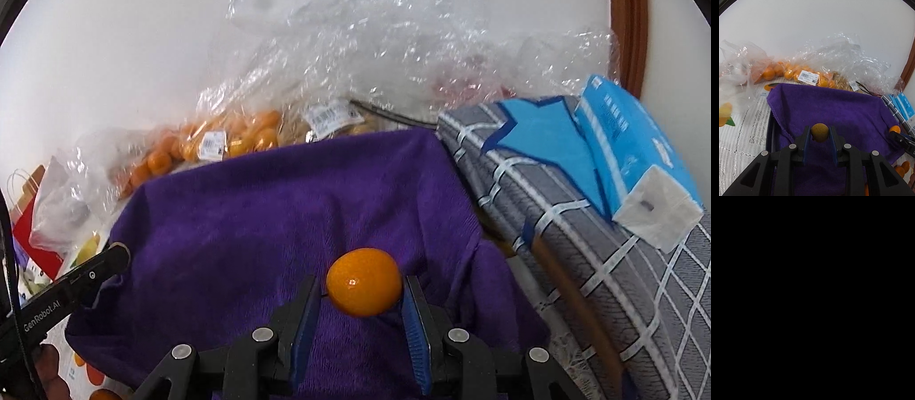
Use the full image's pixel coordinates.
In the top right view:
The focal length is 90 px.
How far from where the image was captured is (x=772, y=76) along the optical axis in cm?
26.0

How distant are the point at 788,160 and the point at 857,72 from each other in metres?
0.371

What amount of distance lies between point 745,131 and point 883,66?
1.583ft

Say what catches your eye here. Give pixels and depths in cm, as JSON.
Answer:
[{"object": "brown longan", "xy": [819, 132], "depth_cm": 11.0}, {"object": "purple towel", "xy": [836, 108], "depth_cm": 22.9}]

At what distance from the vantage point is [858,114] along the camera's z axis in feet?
0.764

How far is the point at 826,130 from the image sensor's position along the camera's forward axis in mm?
112

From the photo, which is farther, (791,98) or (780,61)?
(780,61)

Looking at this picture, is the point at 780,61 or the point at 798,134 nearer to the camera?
the point at 798,134

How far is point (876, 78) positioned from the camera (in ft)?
1.248

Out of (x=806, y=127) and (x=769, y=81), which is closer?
(x=806, y=127)

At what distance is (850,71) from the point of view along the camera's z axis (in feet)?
1.089

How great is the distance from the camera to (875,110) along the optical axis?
256 millimetres

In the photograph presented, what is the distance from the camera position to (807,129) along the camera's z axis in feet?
0.348

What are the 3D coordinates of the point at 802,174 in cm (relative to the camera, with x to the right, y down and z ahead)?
(-2.1, 10.3, 9.4)

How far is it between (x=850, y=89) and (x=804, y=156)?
0.262 m

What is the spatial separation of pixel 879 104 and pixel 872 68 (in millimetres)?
196

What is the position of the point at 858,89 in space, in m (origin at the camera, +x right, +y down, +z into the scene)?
(0.144, -0.033, 0.304)

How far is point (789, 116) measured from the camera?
0.556 feet
